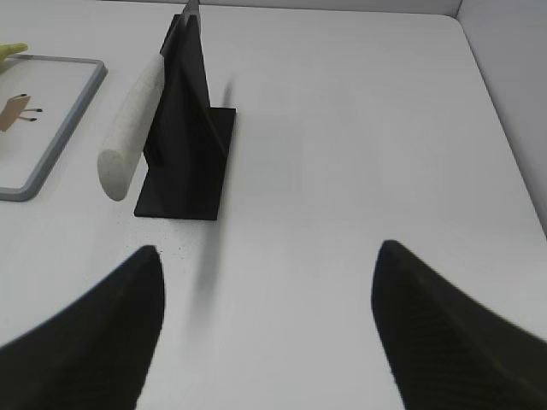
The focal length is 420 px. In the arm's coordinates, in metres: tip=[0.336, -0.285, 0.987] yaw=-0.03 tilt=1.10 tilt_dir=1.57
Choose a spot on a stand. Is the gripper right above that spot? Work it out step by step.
Stand: at (188, 144)
Where the gripper would land: below the picture
Error right in the picture ≈ -0.082 m
Error up in the picture ≈ 0.225 m
Picture right, in the arm's axes = (cos(yaw), sin(yaw)) = (cos(-0.03), sin(-0.03)) = (1.000, -0.030)
Picture up, in the arm's axes = (-sin(yaw), cos(yaw)) = (0.030, 1.000)
Move = error right × picture right + error up × picture up = -0.082 × (1.000, -0.030) + 0.225 × (0.030, 1.000) = (-0.075, 0.227) m
Target = tip + move = (0.336, -0.285) + (-0.075, 0.227) = (0.261, -0.058) m
Length of the move = √((-0.075)² + 0.227²) = 0.239 m
Lined up (within 0.02 m)? 0.239 ≥ 0.02, so no
